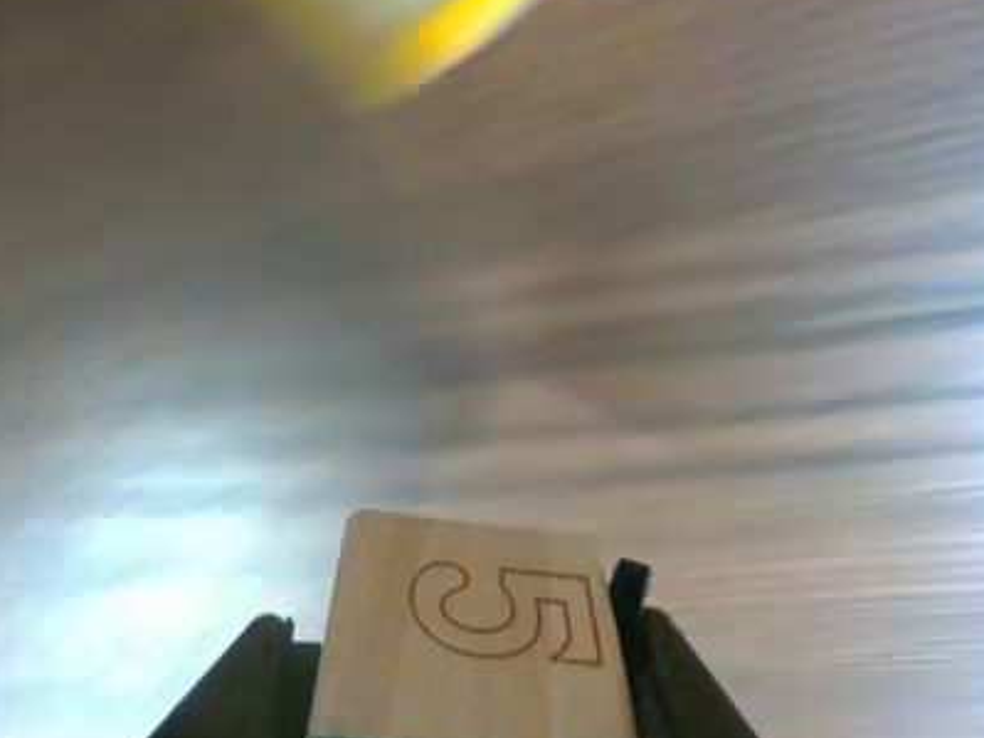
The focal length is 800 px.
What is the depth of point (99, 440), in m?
0.14
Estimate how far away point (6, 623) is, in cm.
17.4
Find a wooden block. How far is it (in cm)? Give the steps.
Pixel: (472, 657)
Edge pixels: (329, 624), (620, 654)
Size in pixels = sqrt((620 - 329)**2 + (654 - 624)**2) = 293 px
Actual size ~ 2.6 cm
Depth = focal length * actual size / size in pixels = 800 * 2.6 / 293 = 7.1 cm
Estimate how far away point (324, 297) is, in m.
0.12
